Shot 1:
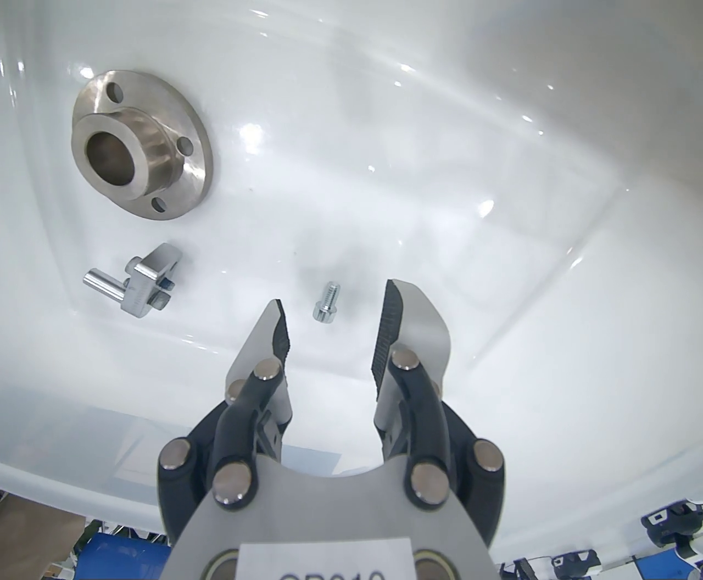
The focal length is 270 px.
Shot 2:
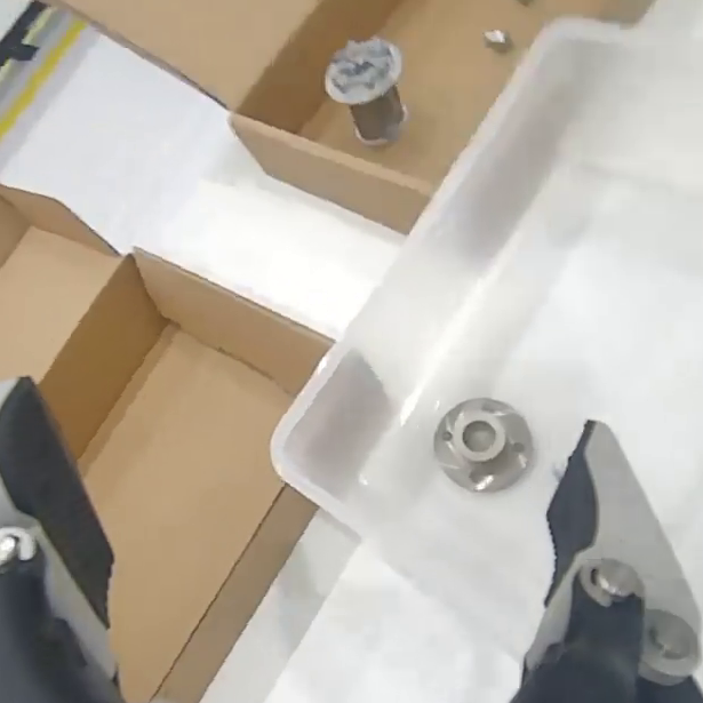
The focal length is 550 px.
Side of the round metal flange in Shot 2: right.
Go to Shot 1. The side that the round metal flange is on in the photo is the left.
